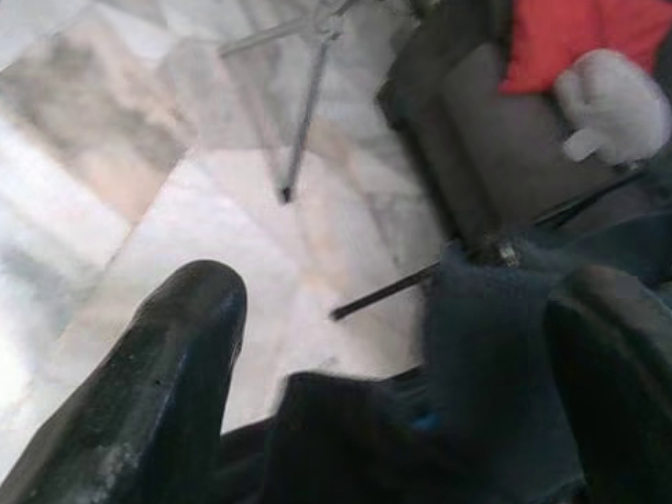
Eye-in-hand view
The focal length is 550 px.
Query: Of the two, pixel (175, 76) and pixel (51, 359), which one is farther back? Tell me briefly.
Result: Pixel (175, 76) is the farther one.
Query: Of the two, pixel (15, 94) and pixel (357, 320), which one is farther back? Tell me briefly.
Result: Pixel (357, 320) is the farther one.
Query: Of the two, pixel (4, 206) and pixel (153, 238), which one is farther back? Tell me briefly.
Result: Pixel (153, 238) is the farther one.
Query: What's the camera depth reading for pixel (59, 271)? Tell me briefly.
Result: Around 819mm.
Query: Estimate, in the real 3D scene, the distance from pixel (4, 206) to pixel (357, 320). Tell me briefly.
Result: Around 668mm, point to point.
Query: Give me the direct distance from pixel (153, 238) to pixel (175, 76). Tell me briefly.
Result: Looks like 429mm.
